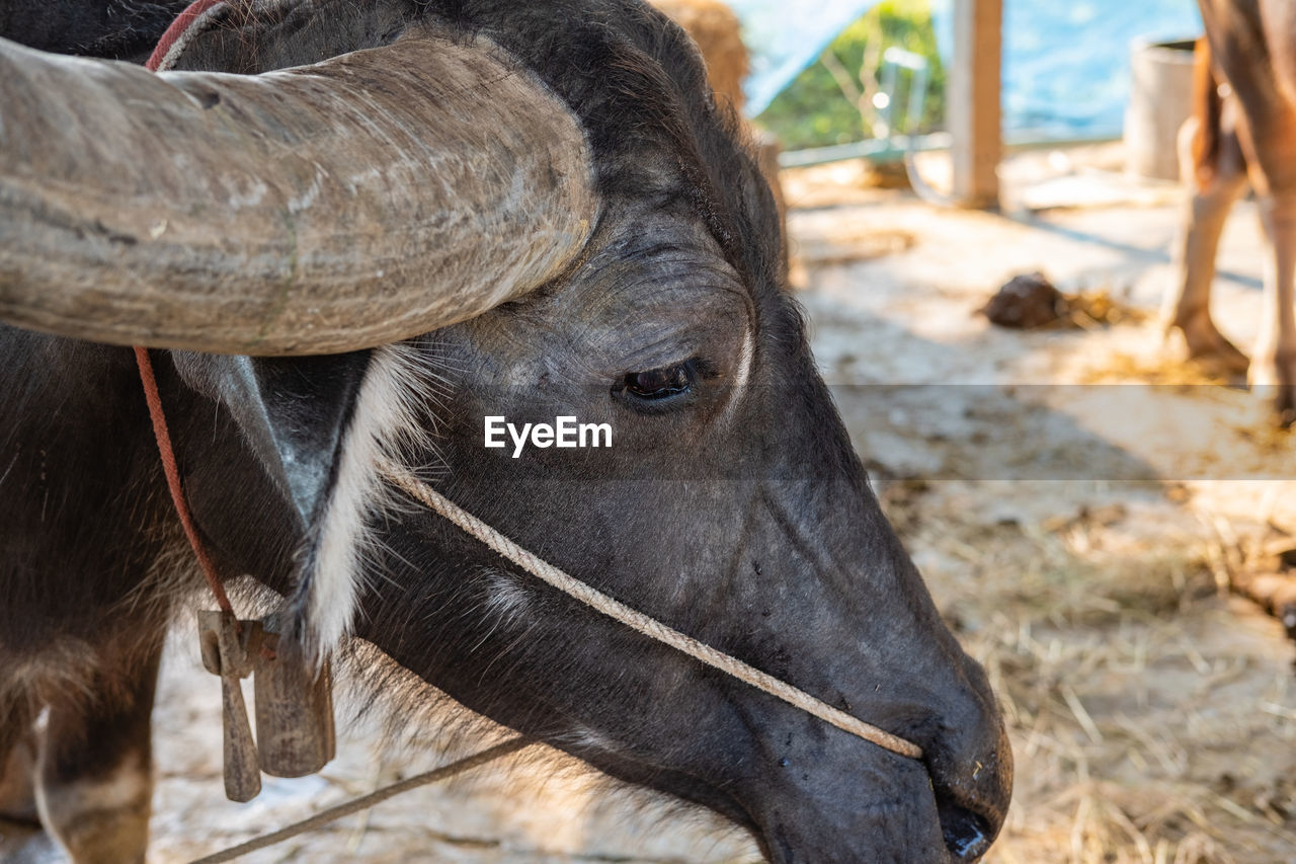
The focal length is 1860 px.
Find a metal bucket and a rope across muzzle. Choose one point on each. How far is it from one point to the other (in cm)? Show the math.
Metal bucket: at (1157, 106), depth ≈ 455.2 cm
Rope across muzzle: at (639, 619), depth ≈ 121.8 cm
Difference across the image ≈ 155.0 cm
Depth difference = 455.2 - 121.8 = 333.4 cm
Straight-line distance = sqrt(difference across the image^2 + depth difference^2) = sqrt(155.0^2 + 333.4^2) = 367.7 cm
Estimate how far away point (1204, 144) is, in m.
3.188
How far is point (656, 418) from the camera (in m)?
1.180
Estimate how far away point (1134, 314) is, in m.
3.521
